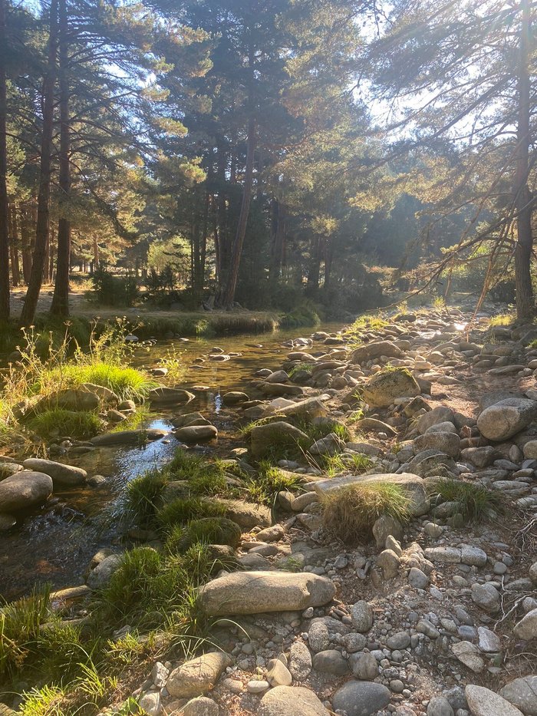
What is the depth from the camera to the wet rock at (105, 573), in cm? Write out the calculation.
Opposite edges: (121, 554), (90, 587)
Real size across the view ≈ 31.6 cm
Size in pixels = sqrt((121 - 90)^2 + (587 - 554)^2) = 45 px
Focal length ≈ 450 px
Depth = focal length * real size / size in pixels = 450 * 31.6 / 45 = 316.0 cm
